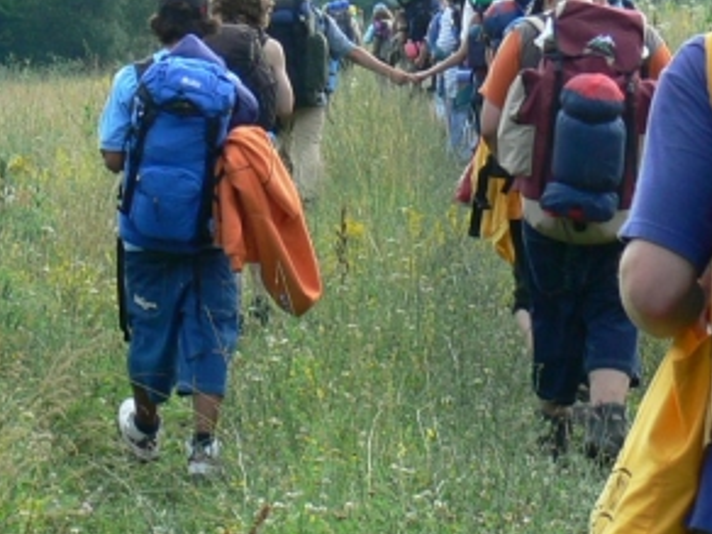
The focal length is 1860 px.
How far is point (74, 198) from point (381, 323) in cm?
368

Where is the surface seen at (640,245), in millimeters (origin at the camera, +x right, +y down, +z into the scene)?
(392, -30, 2590)

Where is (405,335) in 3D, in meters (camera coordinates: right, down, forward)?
(0.20, 0.28, 7.66)

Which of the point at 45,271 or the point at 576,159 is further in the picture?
the point at 45,271

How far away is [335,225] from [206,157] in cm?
381

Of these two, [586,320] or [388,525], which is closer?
[388,525]

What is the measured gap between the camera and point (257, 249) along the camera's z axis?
6.67 m

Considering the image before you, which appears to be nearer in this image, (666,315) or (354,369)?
(666,315)

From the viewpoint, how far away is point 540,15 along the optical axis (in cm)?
667

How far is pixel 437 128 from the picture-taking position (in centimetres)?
1528

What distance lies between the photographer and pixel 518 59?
21.8ft

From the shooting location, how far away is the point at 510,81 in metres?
6.77

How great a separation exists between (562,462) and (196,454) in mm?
1347

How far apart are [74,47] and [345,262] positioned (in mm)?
52783

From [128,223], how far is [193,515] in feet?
3.95

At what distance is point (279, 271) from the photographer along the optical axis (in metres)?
6.76

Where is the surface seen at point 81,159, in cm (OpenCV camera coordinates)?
(-191, -75, 1288)

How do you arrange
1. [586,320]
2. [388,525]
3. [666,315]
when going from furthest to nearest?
[586,320] → [388,525] → [666,315]

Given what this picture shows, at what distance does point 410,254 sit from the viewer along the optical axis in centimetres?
899

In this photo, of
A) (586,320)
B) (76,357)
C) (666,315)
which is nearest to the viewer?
(666,315)

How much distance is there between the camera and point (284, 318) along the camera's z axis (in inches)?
349

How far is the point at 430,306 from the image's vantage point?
26.0 feet

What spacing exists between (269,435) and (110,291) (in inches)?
105
